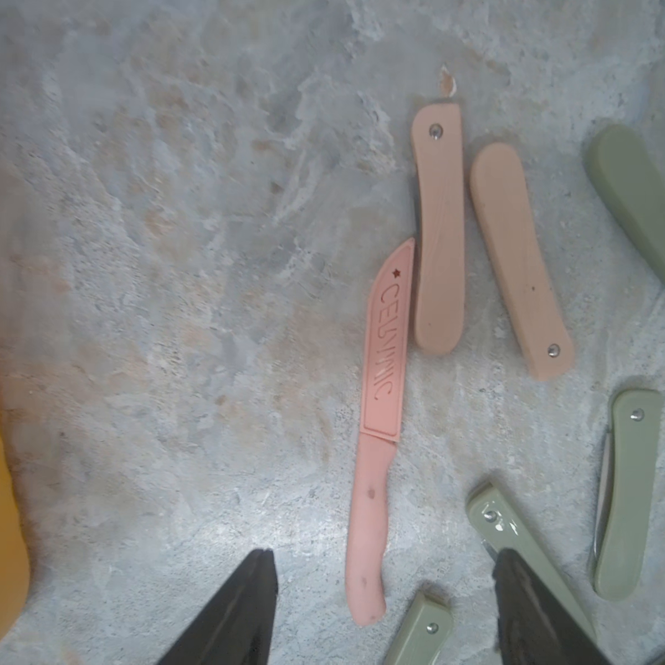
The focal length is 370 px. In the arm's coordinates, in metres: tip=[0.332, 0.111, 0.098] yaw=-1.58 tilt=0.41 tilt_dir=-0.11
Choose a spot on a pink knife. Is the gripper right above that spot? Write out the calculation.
Pink knife: pixel (391, 292)
Going straight down, the gripper lands at: (378, 454)
Offset right in the image ≈ 0.006 m
Offset up in the image ≈ 0.070 m
Image right, in the arm's axes = (cos(yaw), sin(yaw)) = (cos(-1.58), sin(-1.58)) = (-0.009, -1.000)
Image up, in the arm's axes = (-sin(yaw), cos(yaw)) = (1.000, -0.009)
Move = offset right × image right + offset up × image up = 0.006 × (-0.009, -1.000) + 0.070 × (1.000, -0.009) = (0.070, -0.007) m
Goal = tip + move = (0.332, 0.111) + (0.070, -0.007) = (0.402, 0.104) m
Distance to move = √(0.070² + (-0.007)²) = 0.070 m
Lined up (within 0.02 m)? 0.070 ≥ 0.02, so no
